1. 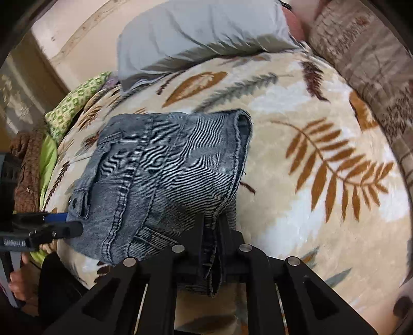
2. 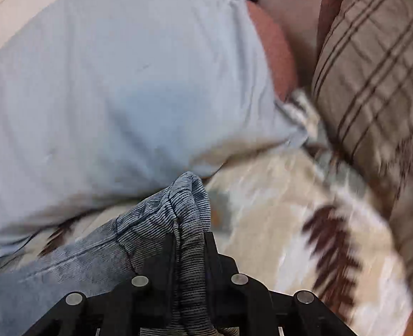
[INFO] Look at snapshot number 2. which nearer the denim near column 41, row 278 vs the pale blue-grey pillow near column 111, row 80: The denim
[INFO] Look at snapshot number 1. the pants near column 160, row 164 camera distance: 14.2 cm
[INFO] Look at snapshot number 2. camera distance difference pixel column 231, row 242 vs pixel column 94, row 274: 8.0 cm
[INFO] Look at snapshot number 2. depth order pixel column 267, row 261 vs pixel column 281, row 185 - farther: Pixel column 281, row 185
